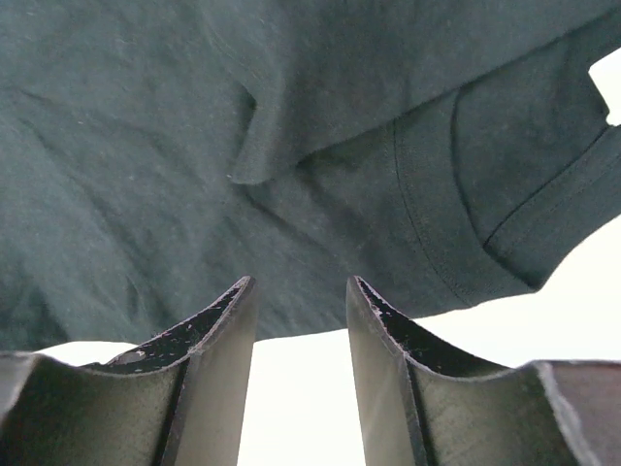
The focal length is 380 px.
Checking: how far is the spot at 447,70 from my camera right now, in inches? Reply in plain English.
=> From where the picture was taken, the spot at 447,70 is about 5.2 inches away.
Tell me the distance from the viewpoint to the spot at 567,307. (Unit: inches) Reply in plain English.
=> From where the picture was taken, the spot at 567,307 is about 6.1 inches away.
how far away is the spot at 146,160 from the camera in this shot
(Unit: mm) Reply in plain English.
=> Measured from the camera, the spot at 146,160 is 175 millimetres away.
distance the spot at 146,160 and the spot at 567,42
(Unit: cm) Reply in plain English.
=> The real-world distance between the spot at 146,160 and the spot at 567,42 is approximately 17.2 centimetres.
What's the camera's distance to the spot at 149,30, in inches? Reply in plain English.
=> Looking through the camera, the spot at 149,30 is about 6.2 inches away.
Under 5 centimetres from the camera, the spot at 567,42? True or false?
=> false
